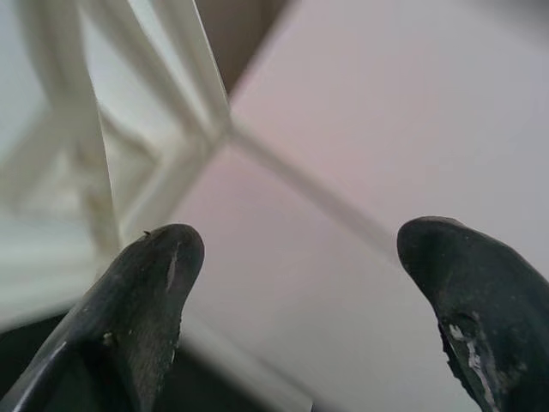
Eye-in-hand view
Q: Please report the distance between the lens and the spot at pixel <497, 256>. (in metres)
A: 0.067 m.
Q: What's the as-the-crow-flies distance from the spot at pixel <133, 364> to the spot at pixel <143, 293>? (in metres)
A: 0.013 m.
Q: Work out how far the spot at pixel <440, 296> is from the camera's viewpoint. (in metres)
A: 0.081 m.
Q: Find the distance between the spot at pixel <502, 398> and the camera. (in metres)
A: 0.061 m.
